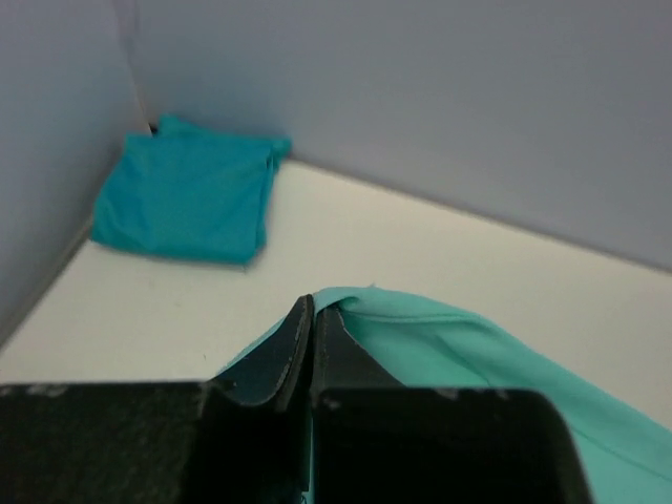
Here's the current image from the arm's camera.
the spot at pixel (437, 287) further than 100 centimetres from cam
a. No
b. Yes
a.
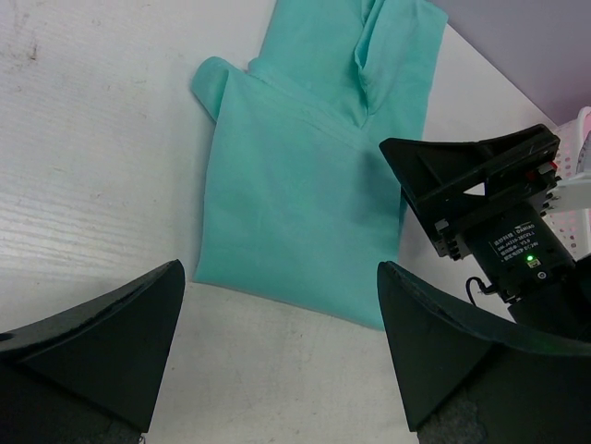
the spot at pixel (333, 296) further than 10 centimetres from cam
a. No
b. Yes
b.
